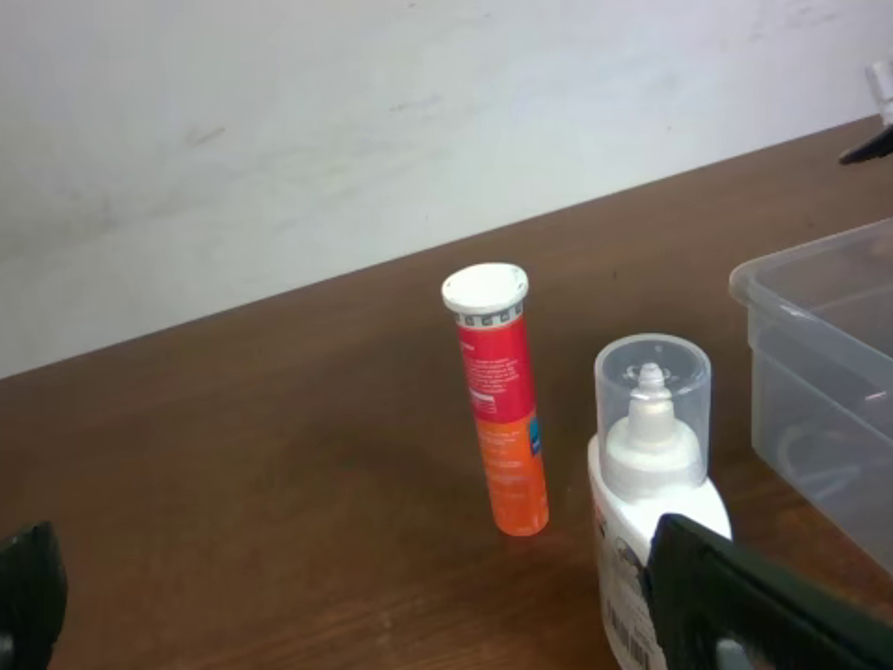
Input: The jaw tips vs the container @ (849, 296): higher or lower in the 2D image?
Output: lower
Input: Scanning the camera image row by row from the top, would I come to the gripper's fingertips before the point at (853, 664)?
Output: yes
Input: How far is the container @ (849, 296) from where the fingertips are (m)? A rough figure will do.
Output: 0.30 meters
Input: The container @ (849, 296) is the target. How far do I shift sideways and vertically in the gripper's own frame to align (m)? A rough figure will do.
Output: right 0.23 meters and down 0.04 meters
